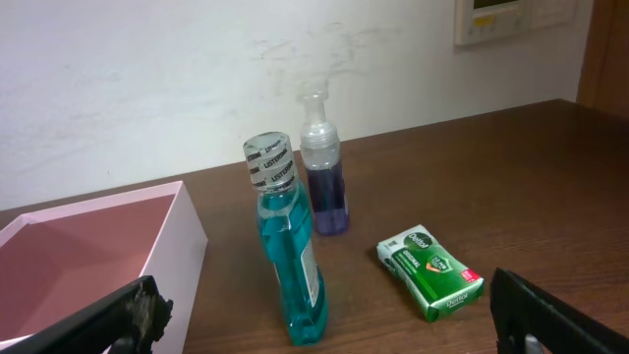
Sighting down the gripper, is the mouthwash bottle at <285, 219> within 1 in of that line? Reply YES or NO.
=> NO.
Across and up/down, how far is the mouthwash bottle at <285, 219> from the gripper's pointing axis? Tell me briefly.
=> Move 1.8 cm left and 4.4 cm down.
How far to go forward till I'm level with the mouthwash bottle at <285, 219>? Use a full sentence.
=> The mouthwash bottle at <285, 219> lies ahead of the gripper tips, along the gripper axis, by 10.9 cm.
